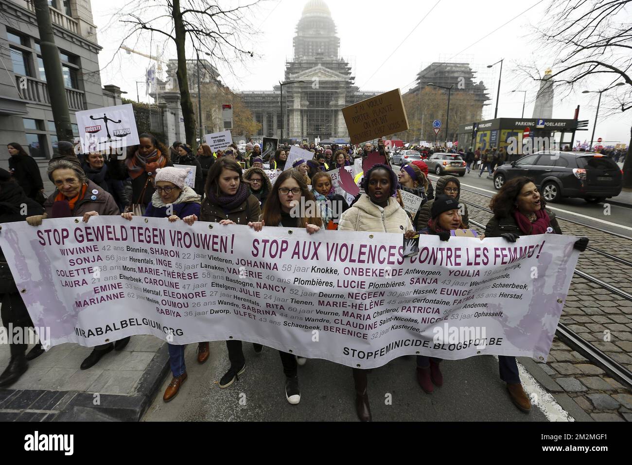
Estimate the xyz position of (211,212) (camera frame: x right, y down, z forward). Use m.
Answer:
(-0.95, -0.18, 2.94)

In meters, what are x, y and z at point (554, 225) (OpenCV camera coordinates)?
(2.32, -0.07, 3.13)

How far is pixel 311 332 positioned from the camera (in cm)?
269

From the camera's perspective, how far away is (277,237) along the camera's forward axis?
2609mm

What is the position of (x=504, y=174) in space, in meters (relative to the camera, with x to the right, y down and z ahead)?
(8.51, -2.60, 14.57)

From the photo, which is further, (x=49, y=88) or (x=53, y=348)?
(x=49, y=88)

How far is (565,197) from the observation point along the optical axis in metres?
11.5

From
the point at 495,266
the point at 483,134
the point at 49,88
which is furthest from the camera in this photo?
the point at 483,134

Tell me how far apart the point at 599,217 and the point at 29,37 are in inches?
827

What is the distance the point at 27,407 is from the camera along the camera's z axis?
271cm

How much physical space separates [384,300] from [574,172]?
1188 cm

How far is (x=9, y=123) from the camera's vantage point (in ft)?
36.9

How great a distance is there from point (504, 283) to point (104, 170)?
5918mm

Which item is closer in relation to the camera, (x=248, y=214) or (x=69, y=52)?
(x=248, y=214)

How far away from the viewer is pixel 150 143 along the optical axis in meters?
5.03

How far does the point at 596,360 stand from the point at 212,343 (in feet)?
13.4

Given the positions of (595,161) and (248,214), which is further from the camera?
(595,161)

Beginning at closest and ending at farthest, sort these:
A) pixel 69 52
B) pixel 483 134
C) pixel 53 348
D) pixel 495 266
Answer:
pixel 495 266, pixel 53 348, pixel 69 52, pixel 483 134

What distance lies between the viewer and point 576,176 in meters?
10.8

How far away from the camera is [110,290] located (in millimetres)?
2953

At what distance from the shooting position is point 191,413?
108 inches

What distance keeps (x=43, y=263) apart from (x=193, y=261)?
4.48 feet
